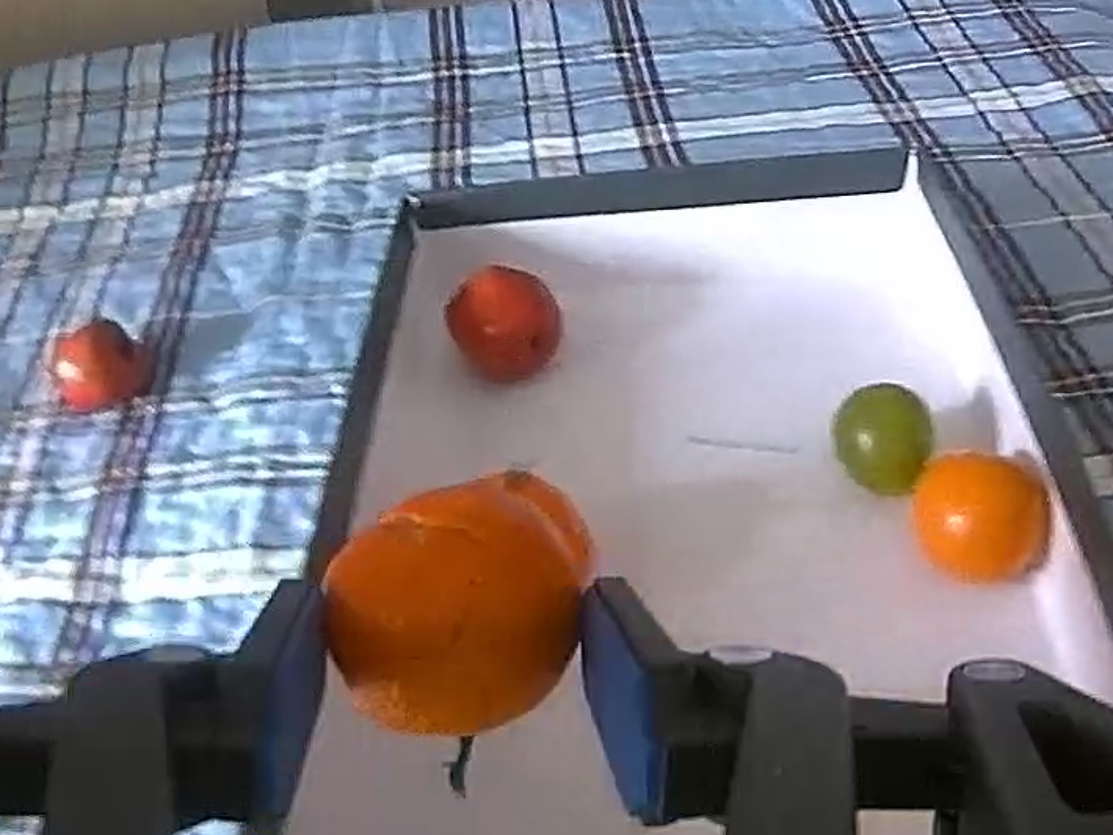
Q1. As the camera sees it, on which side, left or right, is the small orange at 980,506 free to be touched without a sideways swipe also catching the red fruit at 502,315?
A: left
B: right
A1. B: right

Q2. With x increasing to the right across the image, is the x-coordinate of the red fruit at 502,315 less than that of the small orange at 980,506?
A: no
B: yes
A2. B: yes

